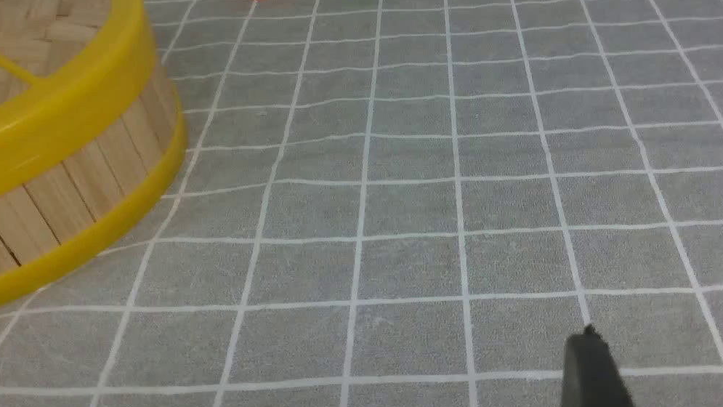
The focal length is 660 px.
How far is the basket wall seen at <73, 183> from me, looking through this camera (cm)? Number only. 31
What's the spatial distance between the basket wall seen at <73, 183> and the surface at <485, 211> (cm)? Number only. 19
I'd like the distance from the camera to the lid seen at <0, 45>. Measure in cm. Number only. 31
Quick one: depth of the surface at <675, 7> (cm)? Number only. 46
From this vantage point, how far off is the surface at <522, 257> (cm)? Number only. 30
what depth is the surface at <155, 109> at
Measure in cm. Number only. 35
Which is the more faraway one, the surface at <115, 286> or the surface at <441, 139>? surface at <441, 139>
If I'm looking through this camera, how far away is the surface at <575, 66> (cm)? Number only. 42
